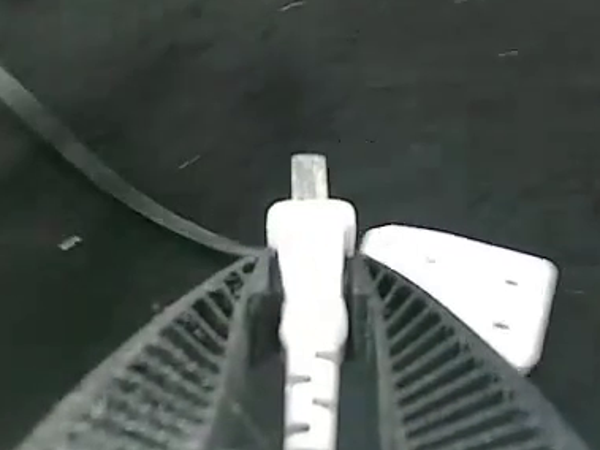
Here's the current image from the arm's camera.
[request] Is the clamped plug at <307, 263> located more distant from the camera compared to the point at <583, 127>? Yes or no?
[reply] no
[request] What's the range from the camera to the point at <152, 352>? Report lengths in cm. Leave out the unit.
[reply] 10.2
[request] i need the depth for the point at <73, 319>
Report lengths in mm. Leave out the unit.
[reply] 206
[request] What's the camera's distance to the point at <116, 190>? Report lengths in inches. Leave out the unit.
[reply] 8.6
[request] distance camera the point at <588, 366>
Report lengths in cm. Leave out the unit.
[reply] 19.4
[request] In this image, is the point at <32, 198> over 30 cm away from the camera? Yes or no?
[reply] no
